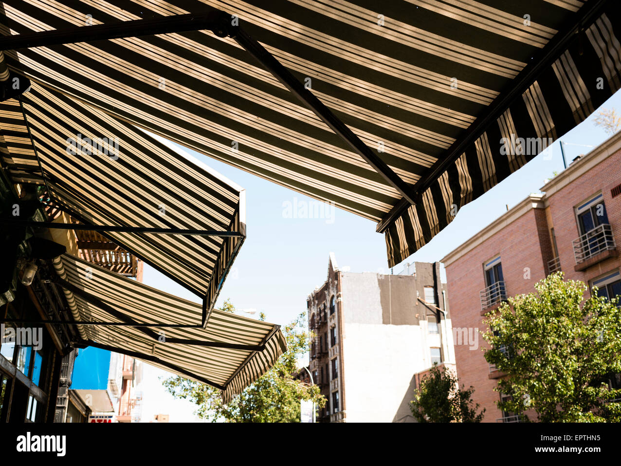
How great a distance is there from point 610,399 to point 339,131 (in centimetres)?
1737

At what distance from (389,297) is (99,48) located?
41687mm

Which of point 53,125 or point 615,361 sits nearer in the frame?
point 53,125

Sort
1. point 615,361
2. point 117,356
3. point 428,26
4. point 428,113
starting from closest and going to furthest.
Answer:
point 428,26
point 428,113
point 615,361
point 117,356

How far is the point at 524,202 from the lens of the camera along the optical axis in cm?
2290

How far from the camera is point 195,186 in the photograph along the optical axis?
14.5 feet

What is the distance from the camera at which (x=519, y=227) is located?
23.5 meters

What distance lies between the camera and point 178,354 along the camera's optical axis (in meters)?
8.29

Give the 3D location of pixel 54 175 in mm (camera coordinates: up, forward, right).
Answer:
(640, 5387, -2834)

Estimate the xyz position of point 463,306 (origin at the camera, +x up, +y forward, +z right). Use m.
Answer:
(-4.12, 27.41, 8.58)

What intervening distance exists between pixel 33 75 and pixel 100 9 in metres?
0.99

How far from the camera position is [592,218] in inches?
773

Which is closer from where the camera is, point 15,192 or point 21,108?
point 21,108

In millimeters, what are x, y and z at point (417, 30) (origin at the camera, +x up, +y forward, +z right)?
(999, 2410, 527)

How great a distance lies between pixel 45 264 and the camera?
6.61 m

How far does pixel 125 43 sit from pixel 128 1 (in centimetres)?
35

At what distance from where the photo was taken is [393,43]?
2500mm

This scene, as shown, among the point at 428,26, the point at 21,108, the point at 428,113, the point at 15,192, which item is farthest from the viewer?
the point at 15,192

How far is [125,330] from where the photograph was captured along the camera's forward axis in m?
7.75

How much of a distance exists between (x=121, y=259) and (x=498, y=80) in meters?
14.1

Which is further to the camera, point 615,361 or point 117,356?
point 117,356

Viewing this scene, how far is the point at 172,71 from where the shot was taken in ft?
10.3

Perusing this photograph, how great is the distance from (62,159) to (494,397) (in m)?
24.0
